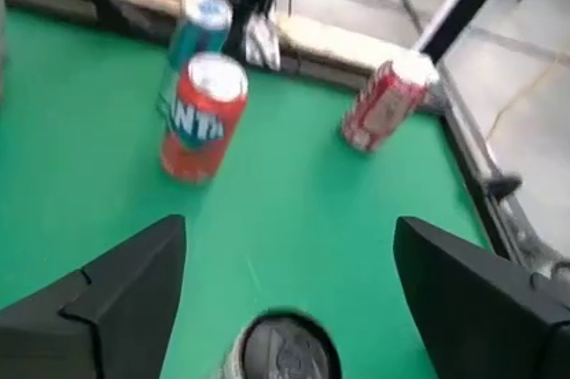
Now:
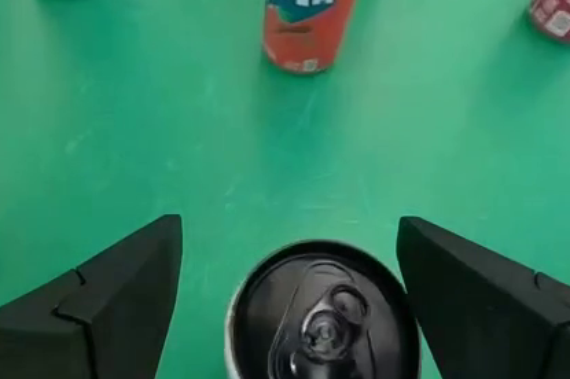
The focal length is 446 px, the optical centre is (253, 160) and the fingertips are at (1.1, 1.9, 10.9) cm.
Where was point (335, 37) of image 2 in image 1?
[220, 157]
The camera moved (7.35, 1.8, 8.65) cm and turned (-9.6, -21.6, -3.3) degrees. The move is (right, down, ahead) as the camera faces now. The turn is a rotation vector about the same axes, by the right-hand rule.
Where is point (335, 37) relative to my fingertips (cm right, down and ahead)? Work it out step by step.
Same point in image 1: (220, 157)
Lens distortion: small
Corrected for the turn = (220, 157) rotated by (9.6, 21.6, 3.3) degrees = (396, 82)
Shift in x = 396 - 335 = 61 px
Pixels from centre = 396 - 253 = 143 px
Depth = (focal length * move right - pixels from centre * move ahead) / shift = (446 * 7.35 - 143 * 8.65) / 61 = (3278.1 - 1236.95) / 61 = 2041.15 / 61 = 33.5 cm
Right of the camera = (x - centre x) * depth / focal length = (335 - 253) * 33.5 / 446 = 6.2 cm
Down from the camera = (y - centre y) * depth / focal length = (37 - 160) * 33.5 / 446 = -9.2 cm
From the fingertips = (right, down, depth) - fingertips = (6.2, -9.2, 33.5) - (1.1, 1.9, 10.9) = (5.1, -11.1, 22.6) cm
If I closed now, would that point be between the fingertips? no
